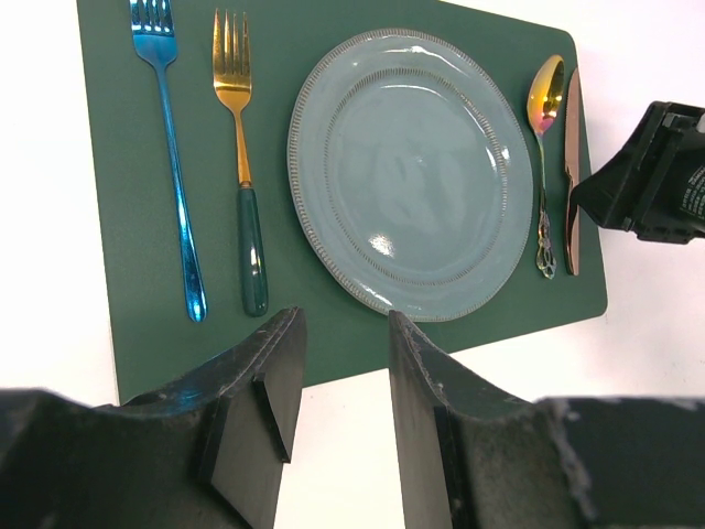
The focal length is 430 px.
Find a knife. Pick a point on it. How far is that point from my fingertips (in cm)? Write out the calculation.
Where the fingertips would meet: at (344, 315), depth ≈ 15.0 cm
Knife: at (574, 88), depth ≈ 44.1 cm
Forward = object depth − fingertip depth = 44.1 − 15.0 = 29.1 cm
Right of the fingertips ≈ 22.9 cm
Down from the fingertips ≈ -20.2 cm
Total distance = √(forward² + right² + down²) = √(29.1² + 22.9² + (-20.2)²) = 42.2 cm
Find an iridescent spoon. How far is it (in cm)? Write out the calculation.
Position in the image: (546, 87)
Edges: (538, 266), (546, 60)
Apparent size = √((546 − 538)² + (266 − 60)²) = 206 px
Real size ≈ 18.8 cm
Depth = focal length × real size / apparent size = 430 × 18.8 / 206 = 39.2 cm
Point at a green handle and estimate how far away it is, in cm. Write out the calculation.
Position in the image: (253, 274)
Edges: (244, 187), (257, 315)
Apparent size = √((257 − 244)² + (315 − 187)²) = 129 px
Real size ≈ 8.2 cm
Depth = focal length × real size / apparent size = 430 × 8.2 / 129 = 27.3 cm
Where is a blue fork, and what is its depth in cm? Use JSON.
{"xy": [152, 27], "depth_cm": 25.6}
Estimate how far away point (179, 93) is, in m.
0.267
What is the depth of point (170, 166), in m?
0.262
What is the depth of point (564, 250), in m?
0.421
